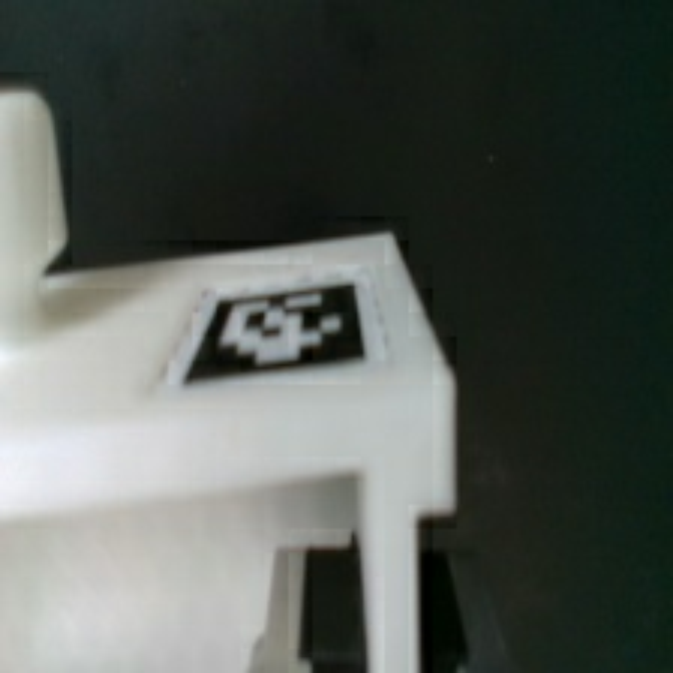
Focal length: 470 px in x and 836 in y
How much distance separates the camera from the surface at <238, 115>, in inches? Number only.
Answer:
5.0
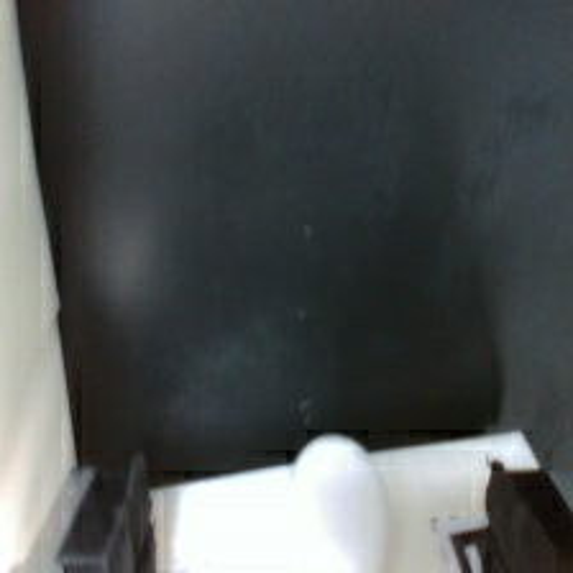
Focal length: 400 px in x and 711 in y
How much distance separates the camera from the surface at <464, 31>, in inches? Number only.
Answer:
3.2
